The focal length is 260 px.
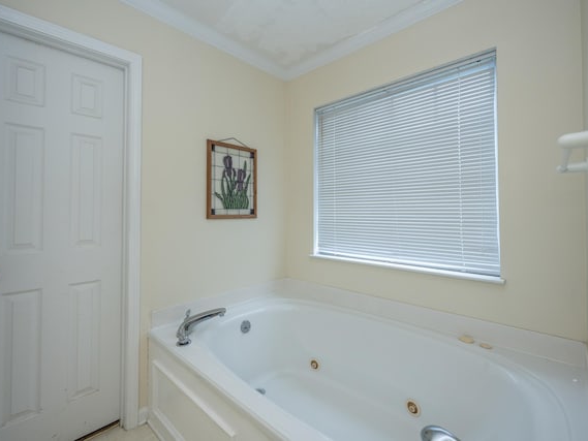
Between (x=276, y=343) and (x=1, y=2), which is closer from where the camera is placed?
(x=1, y=2)

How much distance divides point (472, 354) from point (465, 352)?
0.03 m

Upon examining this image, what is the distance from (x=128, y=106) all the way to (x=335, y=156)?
4.57 feet

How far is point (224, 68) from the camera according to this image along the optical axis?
194 centimetres

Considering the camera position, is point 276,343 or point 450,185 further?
point 276,343

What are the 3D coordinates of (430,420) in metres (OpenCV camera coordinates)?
(0.69, 1.02, 1.33)

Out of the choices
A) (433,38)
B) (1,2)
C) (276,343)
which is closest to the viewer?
(1,2)

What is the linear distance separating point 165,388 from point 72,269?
0.79 metres

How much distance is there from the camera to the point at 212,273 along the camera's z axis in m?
1.87

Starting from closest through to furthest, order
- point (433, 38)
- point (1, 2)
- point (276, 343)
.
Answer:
point (1, 2) < point (433, 38) < point (276, 343)

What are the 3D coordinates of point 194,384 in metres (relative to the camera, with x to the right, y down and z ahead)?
(-0.45, 0.75, 1.21)

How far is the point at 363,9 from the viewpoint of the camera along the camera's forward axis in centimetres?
160

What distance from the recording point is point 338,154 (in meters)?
2.07

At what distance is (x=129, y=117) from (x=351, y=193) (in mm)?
1492

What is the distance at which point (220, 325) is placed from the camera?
5.59ft

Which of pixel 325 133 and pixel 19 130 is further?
pixel 325 133

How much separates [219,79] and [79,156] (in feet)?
3.38

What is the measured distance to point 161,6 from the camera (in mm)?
1593

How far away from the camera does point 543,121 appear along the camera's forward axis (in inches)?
47.2

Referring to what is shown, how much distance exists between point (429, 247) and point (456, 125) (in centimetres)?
72

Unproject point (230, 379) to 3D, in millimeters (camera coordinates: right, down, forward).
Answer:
(-263, 669, 1118)

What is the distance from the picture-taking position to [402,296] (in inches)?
65.3

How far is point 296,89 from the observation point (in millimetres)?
2317
